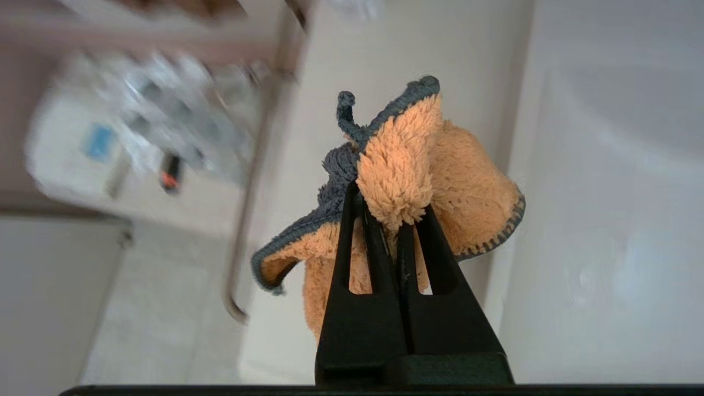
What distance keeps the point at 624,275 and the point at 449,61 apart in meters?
0.28

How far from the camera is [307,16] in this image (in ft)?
1.47

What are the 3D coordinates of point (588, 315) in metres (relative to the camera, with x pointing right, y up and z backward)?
(0.228, -0.109, -0.341)

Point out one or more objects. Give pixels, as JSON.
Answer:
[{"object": "orange towel", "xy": [440, 176]}]

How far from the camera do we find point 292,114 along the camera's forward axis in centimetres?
42.7

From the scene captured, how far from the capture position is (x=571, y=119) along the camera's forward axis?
14.55 inches

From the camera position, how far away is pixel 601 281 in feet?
1.14

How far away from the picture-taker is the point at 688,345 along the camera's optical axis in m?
0.33

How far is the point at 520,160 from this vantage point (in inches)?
11.62

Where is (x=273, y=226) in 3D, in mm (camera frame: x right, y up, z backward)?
(-88, -26, -400)

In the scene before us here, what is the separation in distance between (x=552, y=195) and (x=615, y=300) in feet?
0.38

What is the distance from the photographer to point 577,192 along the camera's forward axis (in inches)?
14.31

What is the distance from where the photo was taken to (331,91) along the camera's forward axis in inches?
16.63

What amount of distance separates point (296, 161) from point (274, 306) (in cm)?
16.1

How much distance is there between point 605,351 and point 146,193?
3.153ft
